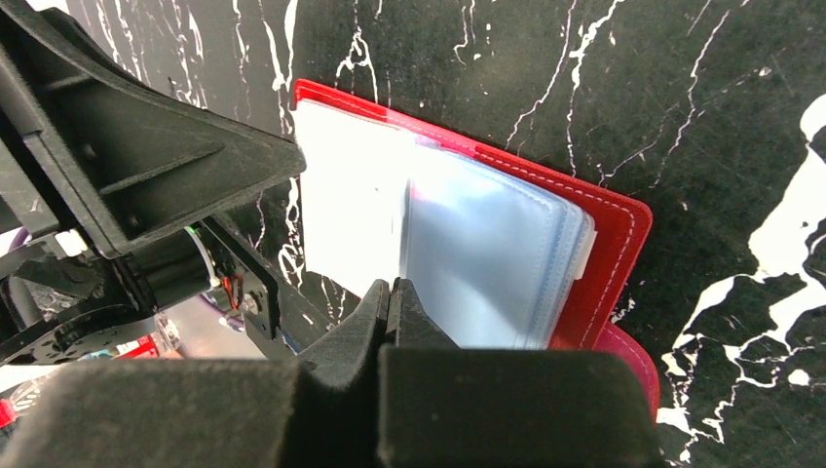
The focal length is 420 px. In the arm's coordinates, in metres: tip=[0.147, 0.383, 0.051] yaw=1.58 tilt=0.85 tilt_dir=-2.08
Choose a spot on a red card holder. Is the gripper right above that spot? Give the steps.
Red card holder: at (620, 214)
Going straight down, the gripper lands at: (434, 263)
Gap right in the picture ≈ 0.059 m
Gap up in the picture ≈ 0.036 m
Picture right, in the arm's axes = (cos(yaw), sin(yaw)) = (cos(1.58), sin(1.58)) = (-0.009, 1.000)
Picture up, in the arm's axes = (-sin(yaw), cos(yaw)) = (-1.000, -0.009)
Move = gap right × picture right + gap up × picture up = 0.059 × (-0.009, 1.000) + 0.036 × (-1.000, -0.009) = (-0.037, 0.059) m
Goal = tip + move = (0.147, 0.383) + (-0.037, 0.059) = (0.110, 0.442) m
Length of the move = √((-0.037)² + 0.059²) = 0.070 m
Lined up (within 0.02 m)? 0.070 ≥ 0.02, so no
